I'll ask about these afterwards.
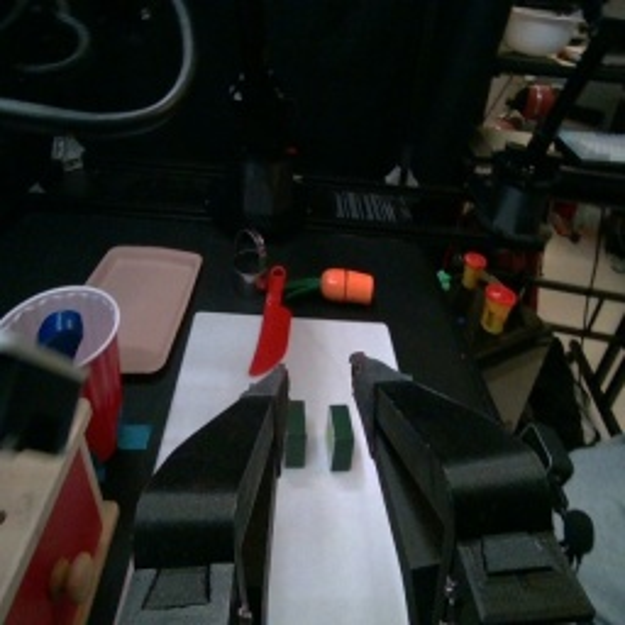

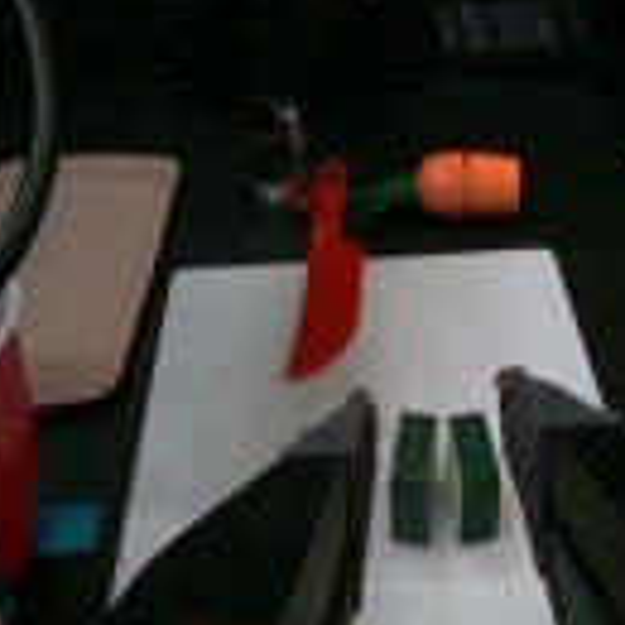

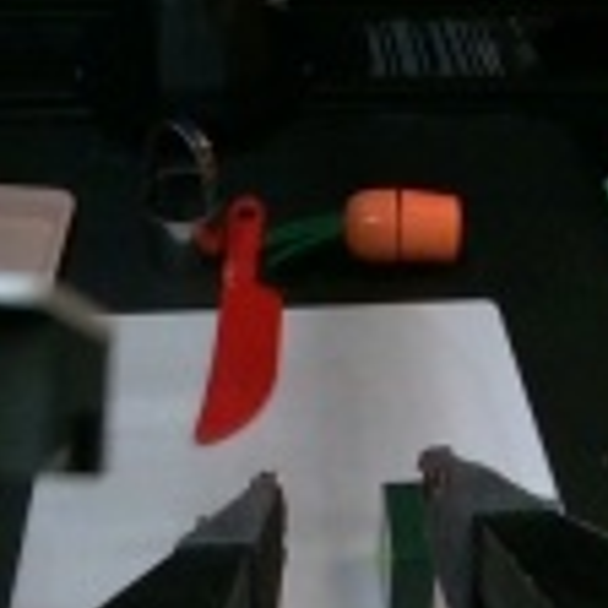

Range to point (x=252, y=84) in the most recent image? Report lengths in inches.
27.8 inches
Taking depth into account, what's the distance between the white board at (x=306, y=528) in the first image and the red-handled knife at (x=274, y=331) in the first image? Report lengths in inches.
8.6 inches
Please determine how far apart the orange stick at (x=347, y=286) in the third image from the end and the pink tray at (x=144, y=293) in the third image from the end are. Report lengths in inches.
11.5 inches
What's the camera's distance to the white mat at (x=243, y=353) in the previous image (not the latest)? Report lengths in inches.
19.2 inches
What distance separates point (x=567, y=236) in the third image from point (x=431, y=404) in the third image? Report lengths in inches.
7.1 inches
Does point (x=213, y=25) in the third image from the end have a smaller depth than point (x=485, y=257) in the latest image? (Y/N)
N
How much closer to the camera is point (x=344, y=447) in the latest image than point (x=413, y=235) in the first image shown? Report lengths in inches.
11.5 inches
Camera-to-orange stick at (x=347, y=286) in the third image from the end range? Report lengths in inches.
22.1 inches
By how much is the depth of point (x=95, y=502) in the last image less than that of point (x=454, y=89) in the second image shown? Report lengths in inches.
10.5 inches
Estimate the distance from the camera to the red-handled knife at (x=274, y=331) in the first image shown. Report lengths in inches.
20.2 inches
